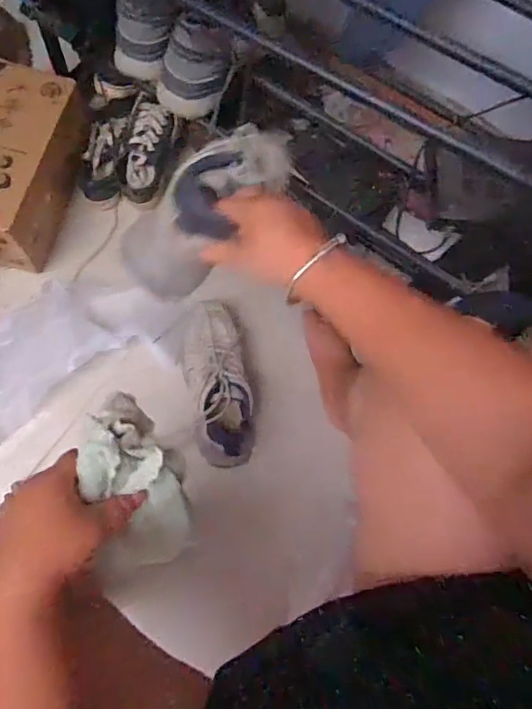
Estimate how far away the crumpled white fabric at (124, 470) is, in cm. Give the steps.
Opposite edges: (107, 398), (171, 561)
Real size ≈ 14.7 cm
Size in pixels = √((171 - 107)² + (561 - 398)²) = 175 px
Focal length ≈ 520 px
Distance = focal length · real size / size in pixels = 520 · 14.7 / 175 = 43.7 cm
